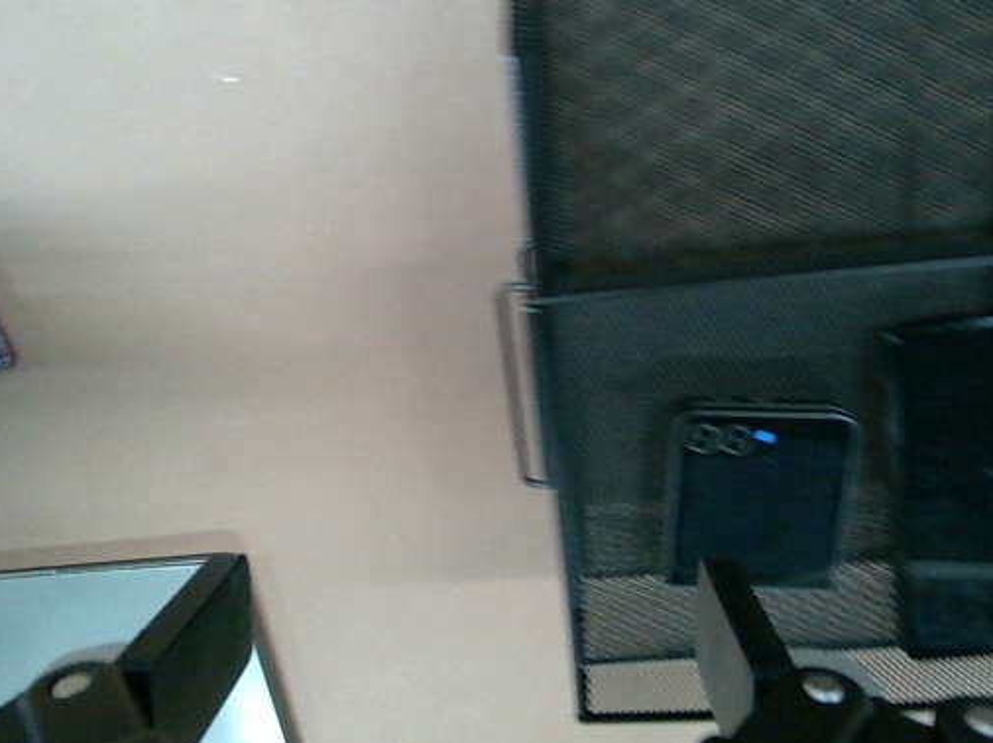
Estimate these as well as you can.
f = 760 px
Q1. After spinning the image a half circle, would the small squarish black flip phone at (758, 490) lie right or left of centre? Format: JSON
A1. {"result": "left"}

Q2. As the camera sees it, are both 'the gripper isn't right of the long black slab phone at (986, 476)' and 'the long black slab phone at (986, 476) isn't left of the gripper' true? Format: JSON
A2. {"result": "yes"}

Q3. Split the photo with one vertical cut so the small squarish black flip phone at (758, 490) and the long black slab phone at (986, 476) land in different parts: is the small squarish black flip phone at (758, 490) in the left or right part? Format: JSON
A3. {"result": "left"}

